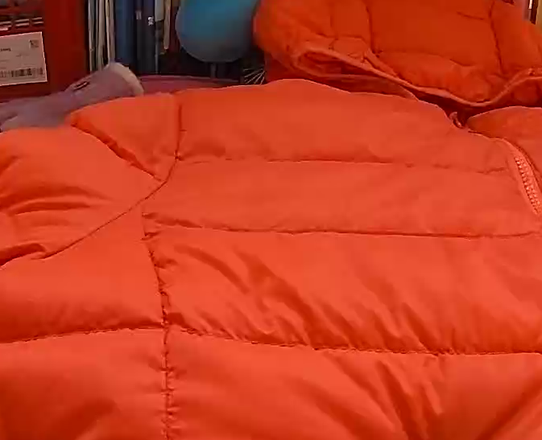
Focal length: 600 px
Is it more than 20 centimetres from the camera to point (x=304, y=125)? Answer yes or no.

yes

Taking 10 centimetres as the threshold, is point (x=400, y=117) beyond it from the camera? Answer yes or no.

yes

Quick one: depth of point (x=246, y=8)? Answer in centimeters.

42.9

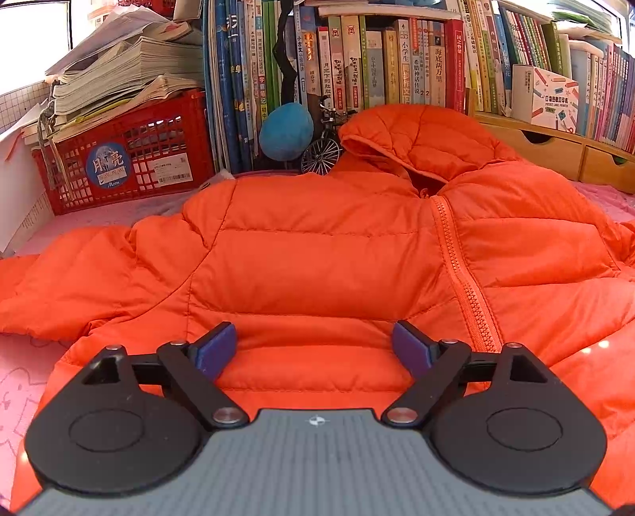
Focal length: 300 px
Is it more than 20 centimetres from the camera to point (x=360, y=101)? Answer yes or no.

yes

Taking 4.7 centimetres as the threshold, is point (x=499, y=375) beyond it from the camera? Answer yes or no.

yes

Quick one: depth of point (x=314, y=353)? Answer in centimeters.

13.1

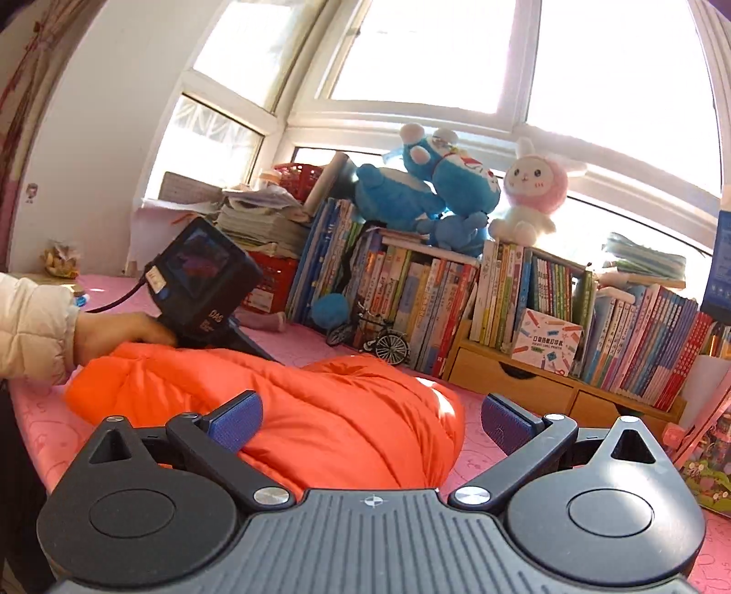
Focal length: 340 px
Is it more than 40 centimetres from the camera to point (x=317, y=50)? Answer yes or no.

yes

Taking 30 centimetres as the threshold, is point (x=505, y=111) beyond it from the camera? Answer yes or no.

yes

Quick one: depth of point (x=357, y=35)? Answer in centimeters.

94.6

